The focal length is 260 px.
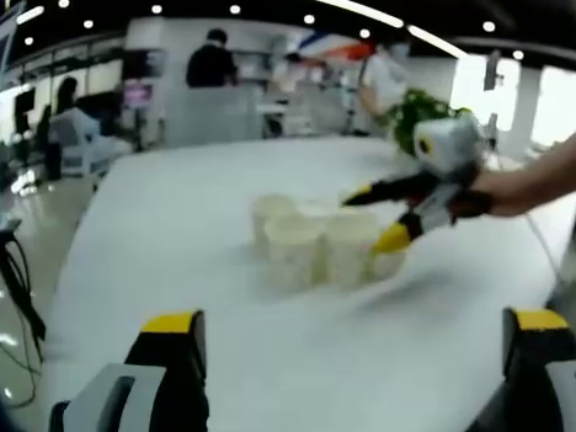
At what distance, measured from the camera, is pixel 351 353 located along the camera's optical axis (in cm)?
24.7

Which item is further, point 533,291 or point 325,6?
point 325,6

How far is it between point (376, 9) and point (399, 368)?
524.3cm

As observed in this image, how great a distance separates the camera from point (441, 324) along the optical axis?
26.6 cm

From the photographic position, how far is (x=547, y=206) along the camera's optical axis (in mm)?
609

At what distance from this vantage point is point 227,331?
27.6cm

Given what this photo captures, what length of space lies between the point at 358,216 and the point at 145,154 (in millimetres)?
967

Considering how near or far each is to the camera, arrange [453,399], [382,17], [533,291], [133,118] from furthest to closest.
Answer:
[382,17]
[133,118]
[533,291]
[453,399]

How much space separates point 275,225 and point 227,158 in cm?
66.2

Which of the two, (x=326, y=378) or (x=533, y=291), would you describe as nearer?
(x=326, y=378)

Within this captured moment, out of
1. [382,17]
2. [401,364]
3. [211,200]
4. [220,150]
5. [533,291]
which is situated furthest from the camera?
[382,17]

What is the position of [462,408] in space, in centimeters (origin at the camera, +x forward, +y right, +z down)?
(16.1, 15.1, 19.4)

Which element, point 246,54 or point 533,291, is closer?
point 533,291

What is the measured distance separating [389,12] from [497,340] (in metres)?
5.438

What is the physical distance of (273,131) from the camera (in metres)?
2.863

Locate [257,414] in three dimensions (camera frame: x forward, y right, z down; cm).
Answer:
(18.7, -3.9, 17.7)

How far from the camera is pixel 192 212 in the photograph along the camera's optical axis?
1.760 feet

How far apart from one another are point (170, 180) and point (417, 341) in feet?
2.320

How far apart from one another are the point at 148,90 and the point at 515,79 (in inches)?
246.04

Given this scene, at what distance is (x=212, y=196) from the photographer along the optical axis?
61.3 cm

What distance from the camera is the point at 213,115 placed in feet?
3.585

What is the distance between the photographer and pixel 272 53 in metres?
4.602

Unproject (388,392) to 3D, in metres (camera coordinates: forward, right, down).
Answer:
(0.199, 0.085, 0.173)
